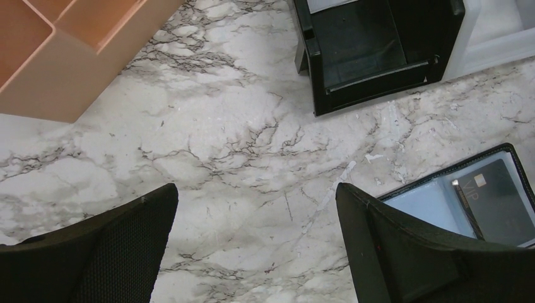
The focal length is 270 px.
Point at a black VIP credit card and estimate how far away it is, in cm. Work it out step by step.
Position in the image: (485, 189)
Edge pixels: (470, 220), (520, 197)
Span in pixels = sqrt((520 - 470)**2 + (220 - 197)**2) = 55 px
Physical span ~ 5.2 cm
Depth = focal length * physical span / span in pixels = 270 * 5.2 / 55 = 25.5 cm
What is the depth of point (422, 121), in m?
0.278
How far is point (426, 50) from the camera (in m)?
0.242
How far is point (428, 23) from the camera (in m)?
0.231
